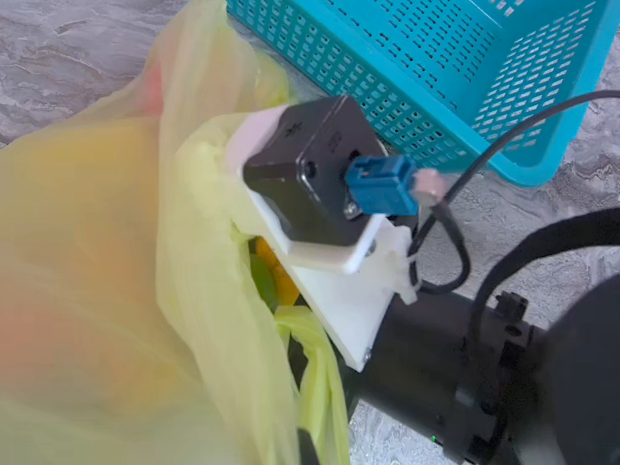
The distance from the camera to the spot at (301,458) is 3.3 inches.
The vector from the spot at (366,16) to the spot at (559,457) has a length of 15.5 inches.
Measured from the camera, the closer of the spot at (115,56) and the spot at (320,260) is the spot at (320,260).
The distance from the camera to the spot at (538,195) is 17.0 inches.
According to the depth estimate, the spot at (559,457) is 3.7 inches from the camera.
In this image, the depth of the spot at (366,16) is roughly 15.9 inches.
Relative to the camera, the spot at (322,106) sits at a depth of 4.9 inches.
